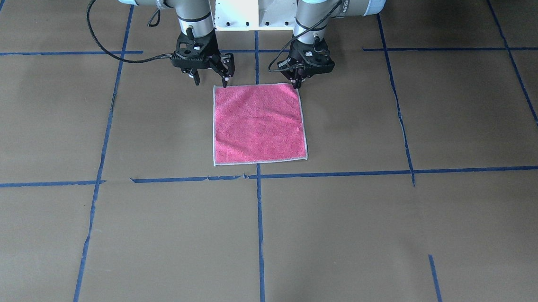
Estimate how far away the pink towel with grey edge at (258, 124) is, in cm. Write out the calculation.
Endpoints: (212, 125), (304, 122)
Physical span: about 25.0 cm
Span in the image = sqrt((304 - 212)^2 + (125 - 122)^2) = 92 px
Focal length: about 330 px
Distance = focal length * physical span / span in the image = 330 * 25.0 / 92 = 89.7 cm
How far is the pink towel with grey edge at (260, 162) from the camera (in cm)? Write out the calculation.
Endpoints: (213, 164), (307, 160)
Physical span: about 24.3 cm
Span in the image = sqrt((307 - 213)^2 + (164 - 160)^2) = 94 px
Distance = focal length * physical span / span in the image = 330 * 24.3 / 94 = 85.3 cm
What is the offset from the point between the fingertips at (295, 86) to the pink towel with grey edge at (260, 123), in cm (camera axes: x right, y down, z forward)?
-9.8, 10.9, -5.2
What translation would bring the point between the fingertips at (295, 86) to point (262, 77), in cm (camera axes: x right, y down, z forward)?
-9.7, -3.1, 1.8
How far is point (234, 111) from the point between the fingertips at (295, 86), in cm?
19.1
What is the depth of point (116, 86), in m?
0.922
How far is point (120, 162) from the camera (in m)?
0.836
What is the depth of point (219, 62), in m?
0.820
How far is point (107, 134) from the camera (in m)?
0.861
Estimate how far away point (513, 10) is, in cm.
111.8
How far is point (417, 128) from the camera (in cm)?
91.4
